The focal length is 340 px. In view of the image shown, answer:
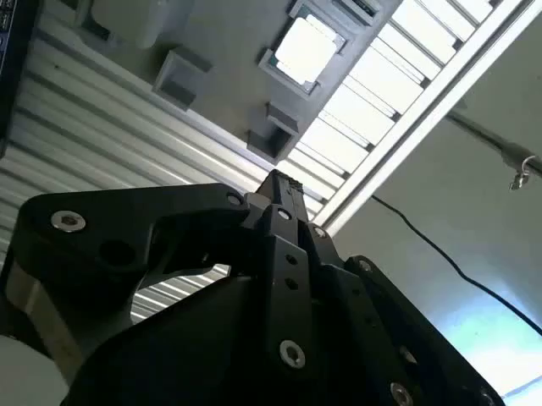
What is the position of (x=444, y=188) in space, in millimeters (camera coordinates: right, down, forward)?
(705, -57, 1350)

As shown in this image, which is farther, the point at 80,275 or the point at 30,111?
the point at 30,111

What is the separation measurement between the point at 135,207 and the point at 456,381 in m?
0.09

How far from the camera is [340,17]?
11.09 inches

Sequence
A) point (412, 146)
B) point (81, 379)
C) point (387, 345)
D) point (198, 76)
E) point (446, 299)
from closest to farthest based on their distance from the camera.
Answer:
point (81, 379) → point (387, 345) → point (198, 76) → point (412, 146) → point (446, 299)

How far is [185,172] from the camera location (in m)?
0.37

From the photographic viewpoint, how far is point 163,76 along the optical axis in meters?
0.27

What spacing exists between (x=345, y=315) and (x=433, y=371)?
25 mm

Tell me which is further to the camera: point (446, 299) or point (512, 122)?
point (446, 299)

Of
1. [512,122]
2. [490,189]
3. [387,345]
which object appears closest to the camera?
[387,345]

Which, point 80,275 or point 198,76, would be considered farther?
point 198,76

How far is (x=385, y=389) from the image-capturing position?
6.3 cm

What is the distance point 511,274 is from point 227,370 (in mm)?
1978

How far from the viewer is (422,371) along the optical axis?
0.08 meters

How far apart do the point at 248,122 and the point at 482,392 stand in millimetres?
291

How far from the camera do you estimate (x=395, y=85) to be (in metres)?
0.32

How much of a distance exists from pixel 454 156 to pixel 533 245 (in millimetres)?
670

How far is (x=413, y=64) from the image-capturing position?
0.31m

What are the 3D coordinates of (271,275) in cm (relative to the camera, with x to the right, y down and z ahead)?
(0.0, 1.8, 8.2)

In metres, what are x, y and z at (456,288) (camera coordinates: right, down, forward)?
(0.930, 0.432, 1.656)

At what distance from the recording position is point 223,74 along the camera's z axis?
30.7cm

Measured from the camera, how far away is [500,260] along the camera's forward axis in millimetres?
1561

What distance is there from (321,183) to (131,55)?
0.23m
